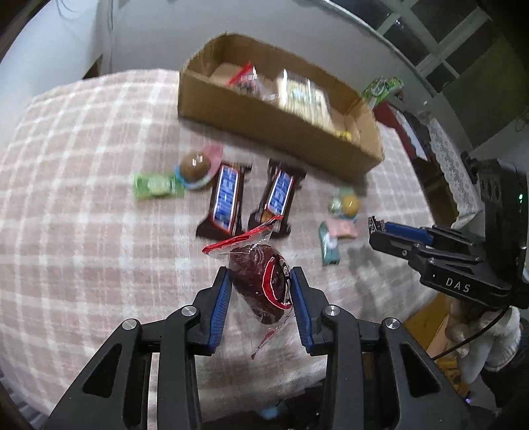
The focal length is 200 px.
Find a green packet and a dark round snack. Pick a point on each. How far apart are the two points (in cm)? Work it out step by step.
Green packet: at (157, 184), depth ≈ 16.7 cm
Dark round snack: at (252, 263), depth ≈ 11.4 cm
Gap in the image plane ≈ 10.6 cm
Depth gap = 16.7 - 11.4 = 5.3 cm
Straight-line distance = sqrt(gap in the image plane^2 + depth gap^2) = sqrt(10.6^2 + 5.3^2) = 11.9 cm
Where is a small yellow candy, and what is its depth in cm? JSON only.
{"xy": [349, 202], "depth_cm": 23.3}
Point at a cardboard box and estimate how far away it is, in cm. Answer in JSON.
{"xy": [204, 96], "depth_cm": 17.0}
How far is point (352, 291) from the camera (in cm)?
20.6
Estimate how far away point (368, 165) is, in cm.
22.4
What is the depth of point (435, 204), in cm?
110.1
